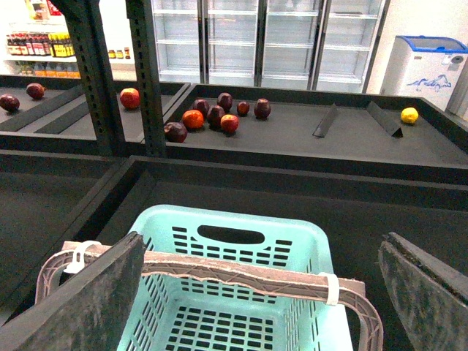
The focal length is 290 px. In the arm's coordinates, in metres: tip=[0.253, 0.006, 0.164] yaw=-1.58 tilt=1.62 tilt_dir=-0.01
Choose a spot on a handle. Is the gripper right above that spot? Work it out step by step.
Handle: at (265, 281)
Spot straight below the gripper: below the picture
Offset right in the picture ≈ 0.019 m
Offset up in the picture ≈ 0.080 m
Picture right, in the arm's axes = (cos(yaw), sin(yaw)) = (cos(-1.58), sin(-1.58)) = (-0.009, -1.000)
Picture up, in the arm's axes = (-sin(yaw), cos(yaw)) = (1.000, -0.009)
Move = offset right × picture right + offset up × picture up = 0.019 × (-0.009, -1.000) + 0.080 × (1.000, -0.009) = (0.080, -0.020) m
Goal = tip + move = (0.253, 0.006) + (0.080, -0.020) = (0.333, -0.014) m
Distance to move = √(0.080² + (-0.020)²) = 0.082 m
Lined up (within 0.02 m)? 0.082 ≥ 0.02, so no
